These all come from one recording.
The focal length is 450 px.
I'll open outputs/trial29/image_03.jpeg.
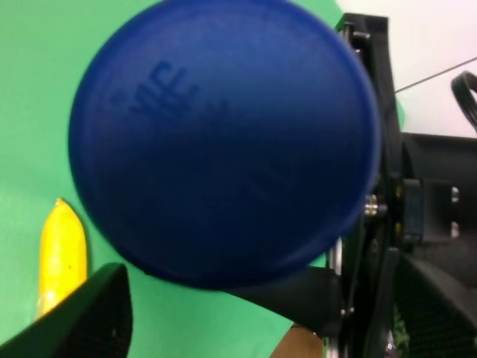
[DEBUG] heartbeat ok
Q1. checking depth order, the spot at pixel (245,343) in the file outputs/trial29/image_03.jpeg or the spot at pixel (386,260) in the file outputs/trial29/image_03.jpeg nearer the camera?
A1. spot at pixel (386,260) in the file outputs/trial29/image_03.jpeg

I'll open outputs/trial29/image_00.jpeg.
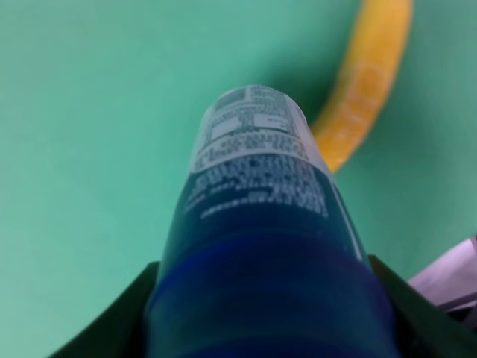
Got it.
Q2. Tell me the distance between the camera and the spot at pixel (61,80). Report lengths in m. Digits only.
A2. 0.290

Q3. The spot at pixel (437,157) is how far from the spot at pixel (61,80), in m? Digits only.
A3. 0.296

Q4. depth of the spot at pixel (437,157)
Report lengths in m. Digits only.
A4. 0.381

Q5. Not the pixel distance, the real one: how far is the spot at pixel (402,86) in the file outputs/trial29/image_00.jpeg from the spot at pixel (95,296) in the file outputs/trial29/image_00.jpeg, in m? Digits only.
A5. 0.279

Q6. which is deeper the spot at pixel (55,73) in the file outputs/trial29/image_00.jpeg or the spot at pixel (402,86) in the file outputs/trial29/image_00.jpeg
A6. spot at pixel (402,86) in the file outputs/trial29/image_00.jpeg

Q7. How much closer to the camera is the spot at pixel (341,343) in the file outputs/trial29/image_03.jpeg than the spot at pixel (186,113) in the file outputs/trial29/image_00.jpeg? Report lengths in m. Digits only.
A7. 0.139

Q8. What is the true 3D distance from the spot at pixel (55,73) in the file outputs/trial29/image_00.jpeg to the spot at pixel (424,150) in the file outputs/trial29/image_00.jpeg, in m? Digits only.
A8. 0.285

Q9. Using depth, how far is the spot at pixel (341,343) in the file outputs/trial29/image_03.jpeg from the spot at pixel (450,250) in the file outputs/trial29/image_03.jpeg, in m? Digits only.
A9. 0.055

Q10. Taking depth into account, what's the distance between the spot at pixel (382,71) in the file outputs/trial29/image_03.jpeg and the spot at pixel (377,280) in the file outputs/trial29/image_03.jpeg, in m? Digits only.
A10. 0.078

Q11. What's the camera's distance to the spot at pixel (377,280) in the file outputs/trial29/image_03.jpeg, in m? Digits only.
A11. 0.159

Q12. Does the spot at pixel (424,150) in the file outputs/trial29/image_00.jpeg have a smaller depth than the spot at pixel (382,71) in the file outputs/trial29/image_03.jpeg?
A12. no

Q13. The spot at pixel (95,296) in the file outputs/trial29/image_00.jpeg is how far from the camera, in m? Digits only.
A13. 0.327

